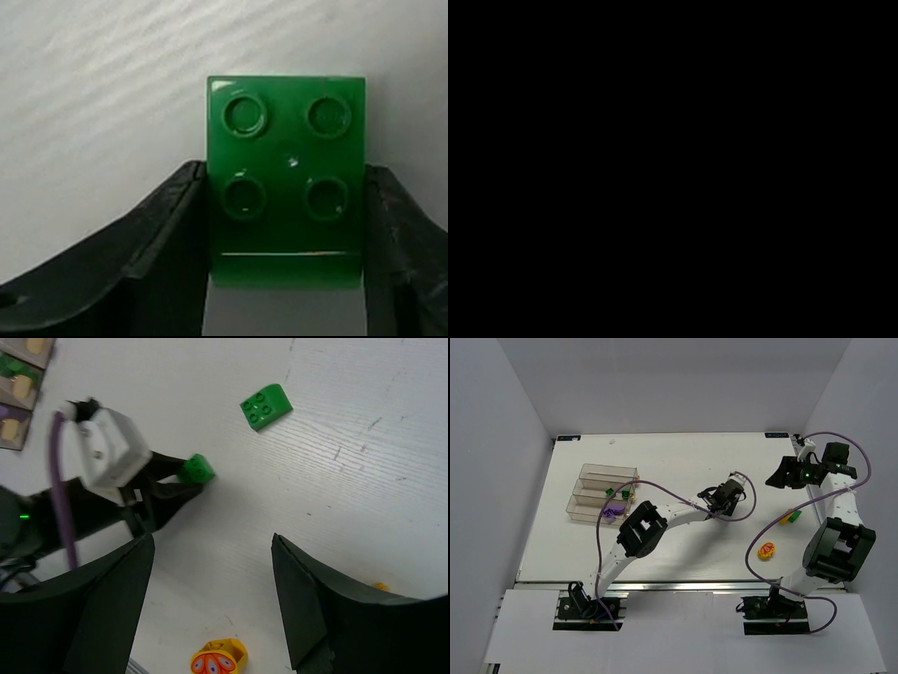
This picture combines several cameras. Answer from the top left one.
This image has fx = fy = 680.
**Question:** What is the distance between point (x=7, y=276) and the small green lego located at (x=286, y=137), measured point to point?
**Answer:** The real-world distance between point (x=7, y=276) and the small green lego located at (x=286, y=137) is approximately 7.5 cm.

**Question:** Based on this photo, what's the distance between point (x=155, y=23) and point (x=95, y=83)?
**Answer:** The estimated distance from point (x=95, y=83) to point (x=155, y=23) is 1.9 cm.

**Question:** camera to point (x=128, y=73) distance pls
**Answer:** Along the camera's viewing axis, point (x=128, y=73) is 15.6 cm out.

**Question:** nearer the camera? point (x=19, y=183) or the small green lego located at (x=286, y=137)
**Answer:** Measured from the camera, the closer of point (x=19, y=183) and the small green lego located at (x=286, y=137) is the small green lego located at (x=286, y=137).

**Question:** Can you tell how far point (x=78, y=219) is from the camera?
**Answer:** The camera is separated from point (x=78, y=219) by 16.2 cm.

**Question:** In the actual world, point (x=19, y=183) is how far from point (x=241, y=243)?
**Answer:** The 3D distance between point (x=19, y=183) and point (x=241, y=243) comes to 5.6 cm.

